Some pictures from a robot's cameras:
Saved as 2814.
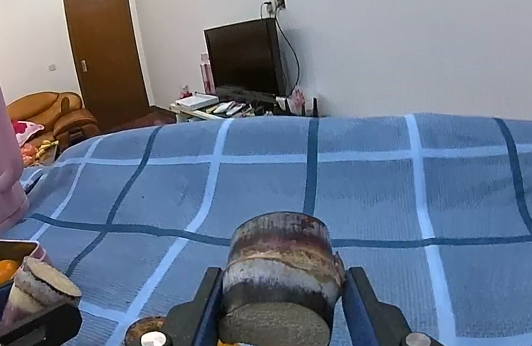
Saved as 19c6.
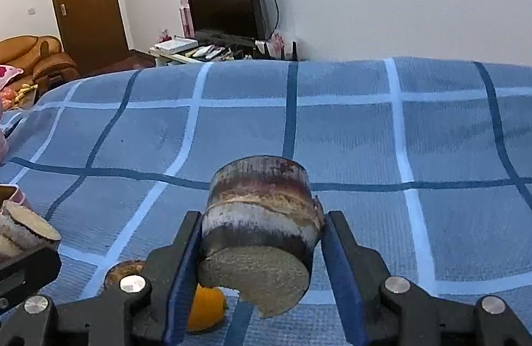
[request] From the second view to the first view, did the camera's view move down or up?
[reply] up
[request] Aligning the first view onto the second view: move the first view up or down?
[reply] up
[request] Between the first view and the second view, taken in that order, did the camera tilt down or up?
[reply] down
